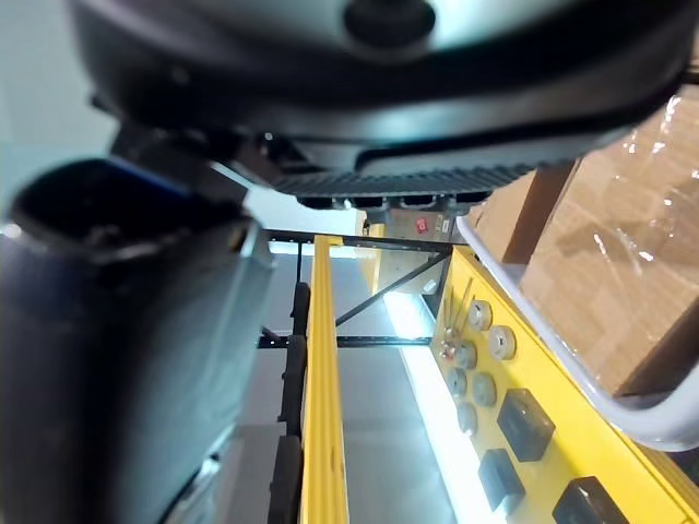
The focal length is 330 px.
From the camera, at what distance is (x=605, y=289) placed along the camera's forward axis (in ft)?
0.709

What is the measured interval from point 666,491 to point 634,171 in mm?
514

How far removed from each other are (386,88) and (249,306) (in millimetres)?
46

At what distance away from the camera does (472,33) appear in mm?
43

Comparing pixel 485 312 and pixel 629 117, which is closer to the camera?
pixel 629 117

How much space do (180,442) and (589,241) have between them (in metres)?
0.258

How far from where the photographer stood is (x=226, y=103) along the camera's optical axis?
0.170 feet

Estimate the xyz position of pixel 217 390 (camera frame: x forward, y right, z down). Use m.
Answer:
(0.069, -0.029, 0.025)

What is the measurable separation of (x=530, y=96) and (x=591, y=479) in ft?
2.329

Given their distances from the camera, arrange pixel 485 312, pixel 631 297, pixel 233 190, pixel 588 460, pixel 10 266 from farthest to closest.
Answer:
1. pixel 485 312
2. pixel 588 460
3. pixel 631 297
4. pixel 233 190
5. pixel 10 266

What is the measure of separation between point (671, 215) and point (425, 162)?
0.202 metres

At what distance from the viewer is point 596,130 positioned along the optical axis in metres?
0.053

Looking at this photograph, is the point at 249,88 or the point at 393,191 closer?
the point at 249,88

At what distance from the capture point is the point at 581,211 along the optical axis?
0.235 metres

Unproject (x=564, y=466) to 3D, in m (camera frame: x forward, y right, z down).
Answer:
(0.616, 0.381, 0.367)

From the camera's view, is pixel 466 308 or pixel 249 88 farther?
pixel 466 308

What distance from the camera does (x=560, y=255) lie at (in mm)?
250

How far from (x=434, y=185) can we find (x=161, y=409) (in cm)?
6.5

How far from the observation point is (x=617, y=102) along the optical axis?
0.167 ft

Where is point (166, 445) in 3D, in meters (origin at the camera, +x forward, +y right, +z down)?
(0.060, -0.035, 0.032)

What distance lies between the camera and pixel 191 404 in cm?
6.3

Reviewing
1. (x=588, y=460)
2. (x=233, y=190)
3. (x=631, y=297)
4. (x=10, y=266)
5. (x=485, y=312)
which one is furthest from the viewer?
(x=485, y=312)

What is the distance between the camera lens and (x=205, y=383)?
6.4cm
